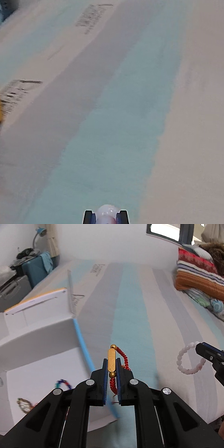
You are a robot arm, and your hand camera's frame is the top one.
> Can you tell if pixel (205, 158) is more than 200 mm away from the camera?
Yes
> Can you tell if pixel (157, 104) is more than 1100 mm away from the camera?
No
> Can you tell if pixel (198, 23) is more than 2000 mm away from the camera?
No
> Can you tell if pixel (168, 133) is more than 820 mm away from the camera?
No
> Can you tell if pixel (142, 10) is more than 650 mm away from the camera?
Yes
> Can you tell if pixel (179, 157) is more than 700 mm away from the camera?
No
